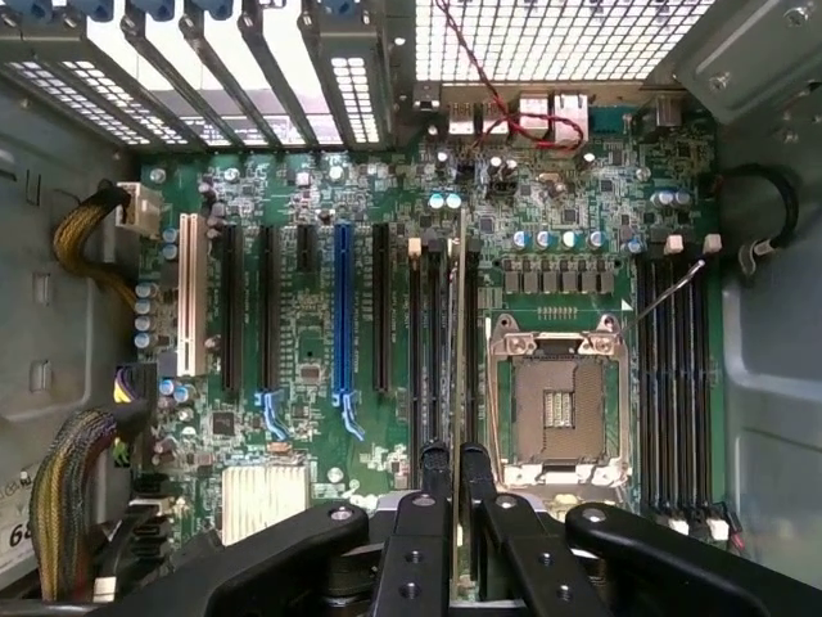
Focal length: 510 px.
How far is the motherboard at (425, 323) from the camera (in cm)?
27.7
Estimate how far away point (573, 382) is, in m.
0.274
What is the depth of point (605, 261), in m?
0.278
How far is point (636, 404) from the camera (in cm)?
27.5
